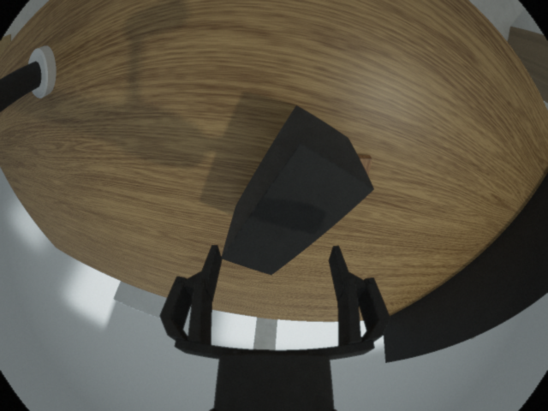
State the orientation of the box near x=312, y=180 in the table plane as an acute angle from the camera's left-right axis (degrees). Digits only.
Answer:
62
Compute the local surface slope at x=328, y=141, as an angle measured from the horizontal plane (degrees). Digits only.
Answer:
90
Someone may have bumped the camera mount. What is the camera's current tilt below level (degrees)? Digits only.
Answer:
46
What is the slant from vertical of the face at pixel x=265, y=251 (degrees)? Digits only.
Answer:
90
